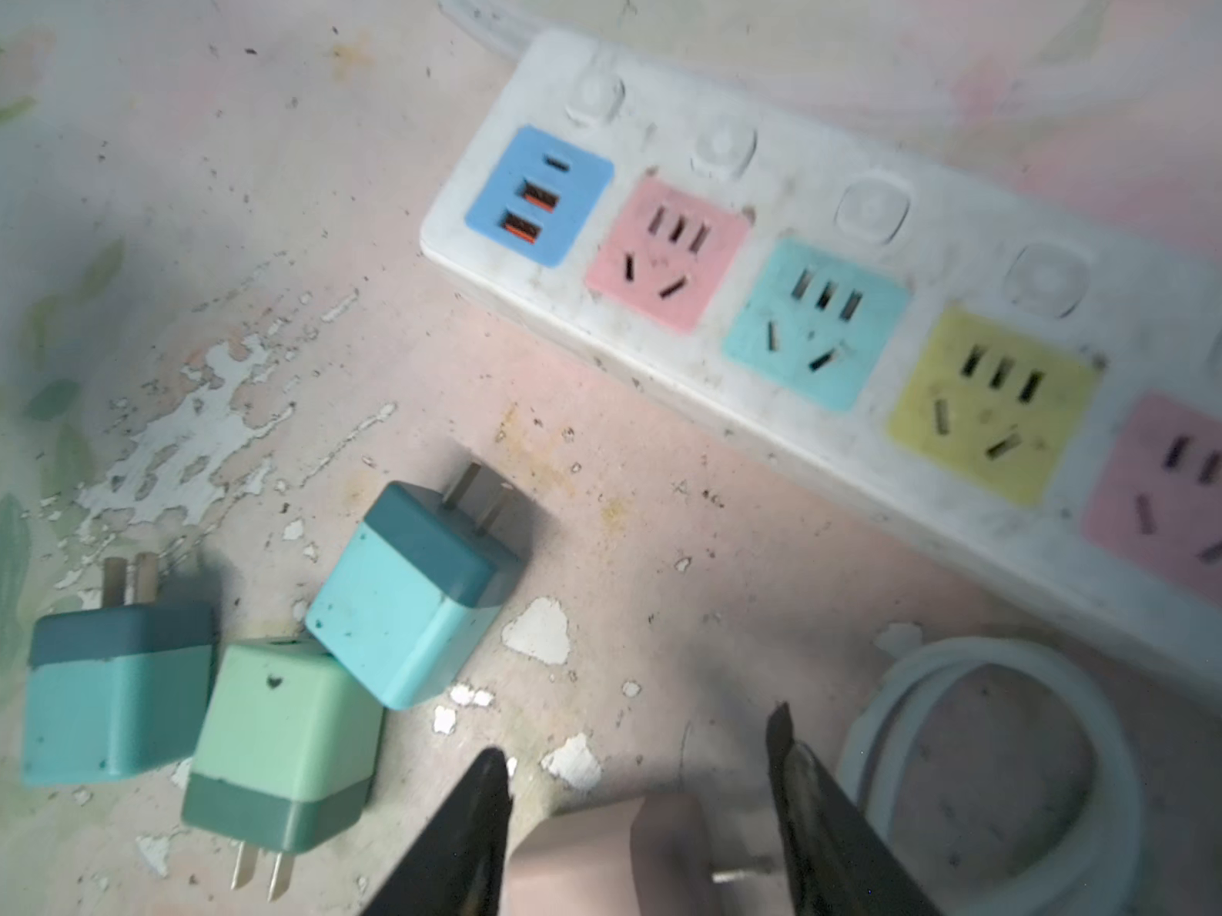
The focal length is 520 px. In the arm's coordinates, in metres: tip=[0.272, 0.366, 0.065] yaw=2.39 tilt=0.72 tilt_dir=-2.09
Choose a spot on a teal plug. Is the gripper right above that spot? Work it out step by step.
Teal plug: pixel (410, 600)
Spot straight below the gripper: (670, 712)
Error right in the picture: about -0.067 m
Error up in the picture: about 0.028 m
Picture right, in the arm's axes = (cos(yaw), sin(yaw)) = (cos(2.39), sin(2.39)) = (-0.731, 0.683)
Picture up, in the arm's axes = (-sin(yaw), cos(yaw)) = (-0.683, -0.731)
Move = error right * picture right + error up * picture up = -0.067 * (-0.731, 0.683) + 0.028 * (-0.683, -0.731) = (0.030, -0.066) m
New position = tip + move = (0.272, 0.366) + (0.030, -0.066) = (0.302, 0.300) m
Distance to move = sqrt(0.030^2 + (-0.066)^2) = 0.072 m
Lined up (within 0.02 m)? 0.072 >= 0.02, so no
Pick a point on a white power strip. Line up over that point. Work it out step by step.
White power strip: pixel (1082, 407)
Spot straight below the gripper: (670, 712)
Error right in the picture: about 0.094 m
Error up in the picture: about 0.068 m
Picture right, in the arm's axes = (cos(yaw), sin(yaw)) = (cos(2.39), sin(2.39)) = (-0.731, 0.683)
Picture up, in the arm's axes = (-sin(yaw), cos(yaw)) = (-0.683, -0.731)
Move = error right * picture right + error up * picture up = 0.094 * (-0.731, 0.683) + 0.068 * (-0.683, -0.731) = (-0.115, 0.014) m
New position = tip + move = (0.272, 0.366) + (-0.115, 0.014) = (0.157, 0.380) m
Distance to move = sqrt((-0.115)^2 + 0.014^2) = 0.116 m
Lined up to begin with (within 0.02 m)? 0.116 >= 0.02, so no
